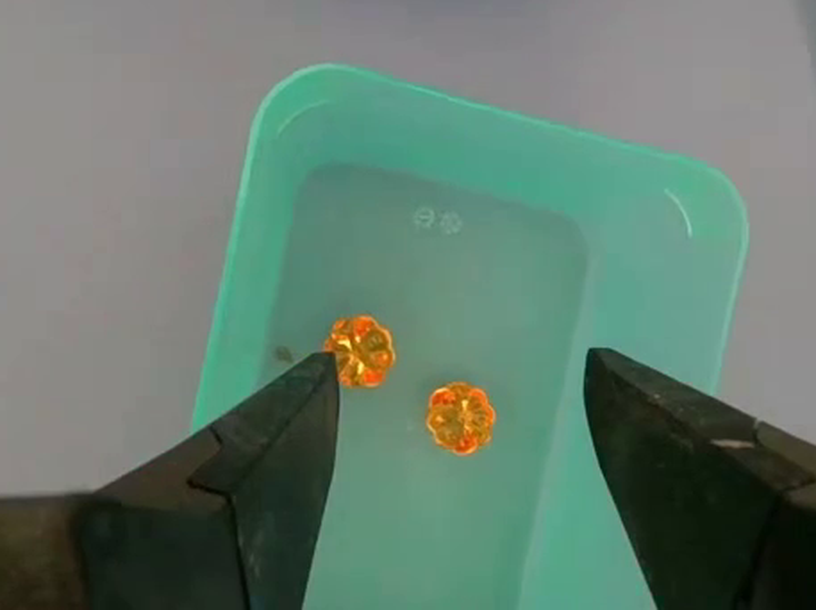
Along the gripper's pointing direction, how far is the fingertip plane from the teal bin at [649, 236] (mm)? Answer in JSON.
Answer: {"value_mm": 82}
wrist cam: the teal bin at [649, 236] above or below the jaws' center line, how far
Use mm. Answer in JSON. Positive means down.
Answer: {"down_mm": -7}
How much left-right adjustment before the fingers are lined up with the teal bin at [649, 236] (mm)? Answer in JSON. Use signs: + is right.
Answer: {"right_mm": 67}
